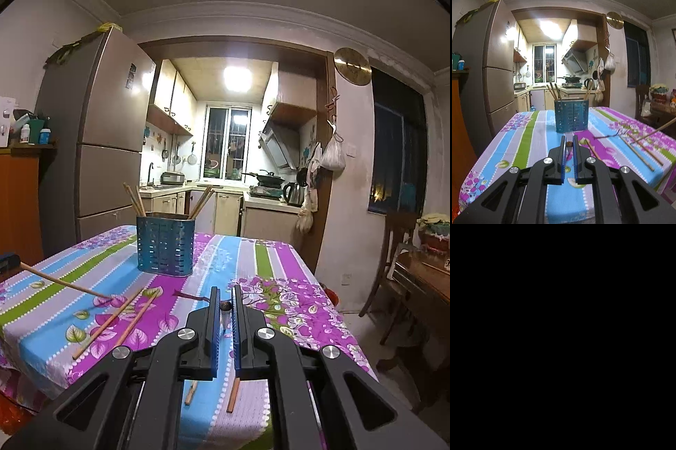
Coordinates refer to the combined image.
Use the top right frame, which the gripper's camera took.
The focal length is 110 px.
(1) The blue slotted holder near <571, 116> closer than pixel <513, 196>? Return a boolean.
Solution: false
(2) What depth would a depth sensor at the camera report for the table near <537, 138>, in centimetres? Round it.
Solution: 44cm
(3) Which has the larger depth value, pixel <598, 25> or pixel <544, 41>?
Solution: pixel <544, 41>
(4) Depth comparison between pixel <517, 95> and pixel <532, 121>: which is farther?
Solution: pixel <517, 95>
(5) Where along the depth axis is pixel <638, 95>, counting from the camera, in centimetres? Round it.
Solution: 162cm
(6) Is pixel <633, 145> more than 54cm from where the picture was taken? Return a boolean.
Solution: false
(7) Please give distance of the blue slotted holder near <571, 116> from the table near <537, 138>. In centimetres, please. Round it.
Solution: 17cm
